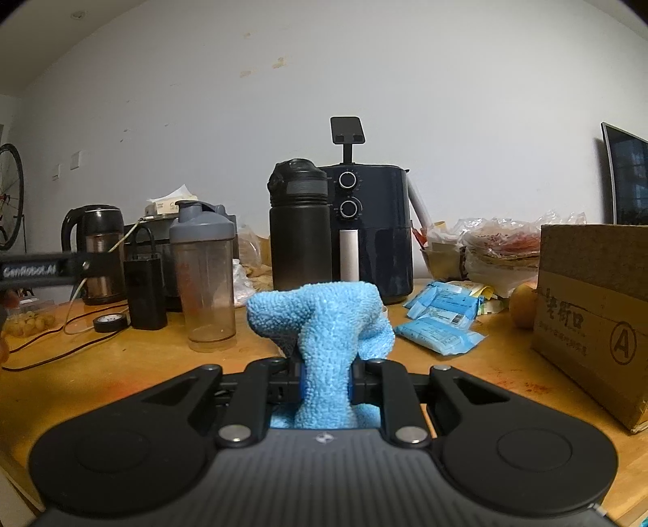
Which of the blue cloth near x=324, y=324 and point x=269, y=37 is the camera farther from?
Point x=269, y=37
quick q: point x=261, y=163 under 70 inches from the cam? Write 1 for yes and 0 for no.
1
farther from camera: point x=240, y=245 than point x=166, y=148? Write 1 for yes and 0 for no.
0
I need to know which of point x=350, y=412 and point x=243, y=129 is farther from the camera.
Point x=243, y=129
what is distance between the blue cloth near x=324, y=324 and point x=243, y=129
44.9 inches
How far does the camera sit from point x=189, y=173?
43.3 inches
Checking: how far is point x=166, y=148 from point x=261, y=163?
18.4 inches
